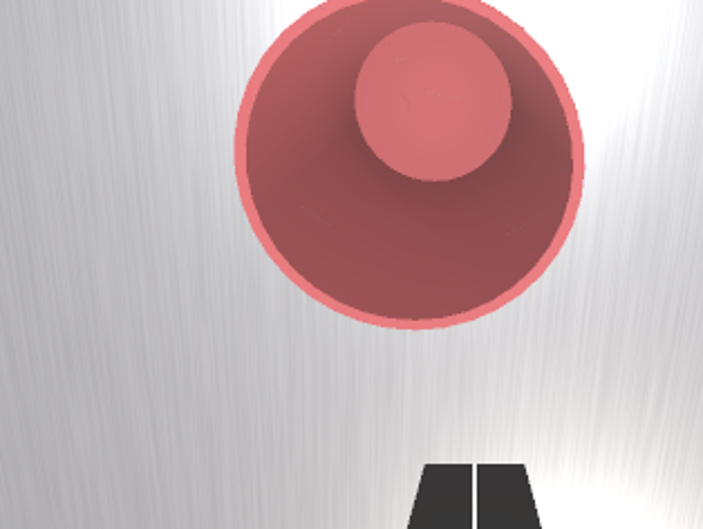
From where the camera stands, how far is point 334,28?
0.760 feet

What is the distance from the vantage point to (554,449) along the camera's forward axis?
0.35 m

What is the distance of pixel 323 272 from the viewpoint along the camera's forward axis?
0.792ft

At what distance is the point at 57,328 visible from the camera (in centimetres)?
36.8

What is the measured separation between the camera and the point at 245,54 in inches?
12.54
